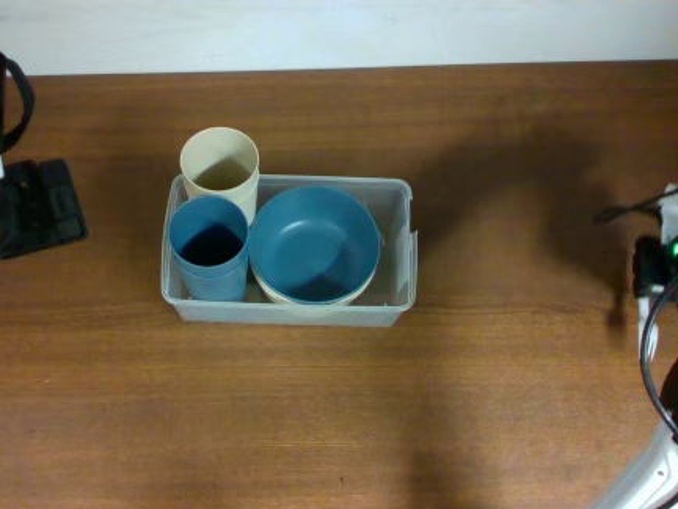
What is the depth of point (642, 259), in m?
0.846
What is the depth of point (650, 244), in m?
0.854
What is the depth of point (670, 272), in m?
0.827
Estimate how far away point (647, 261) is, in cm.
84.6
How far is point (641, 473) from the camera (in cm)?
60.6
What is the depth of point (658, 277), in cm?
83.9
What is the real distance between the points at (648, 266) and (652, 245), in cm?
2.8
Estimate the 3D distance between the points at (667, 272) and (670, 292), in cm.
2.6
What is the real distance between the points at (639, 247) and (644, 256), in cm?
1.3
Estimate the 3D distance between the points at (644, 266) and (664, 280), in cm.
2.8
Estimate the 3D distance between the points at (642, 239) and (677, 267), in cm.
5.6
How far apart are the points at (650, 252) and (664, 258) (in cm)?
1.9
